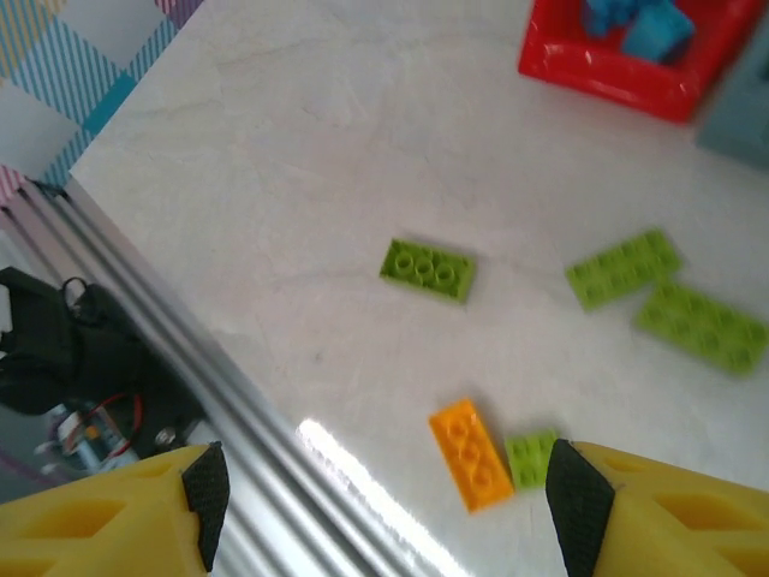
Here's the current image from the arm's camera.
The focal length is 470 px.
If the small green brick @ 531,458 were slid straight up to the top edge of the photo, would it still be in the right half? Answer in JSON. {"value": "yes"}
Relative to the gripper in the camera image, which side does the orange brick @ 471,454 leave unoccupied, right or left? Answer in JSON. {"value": "left"}
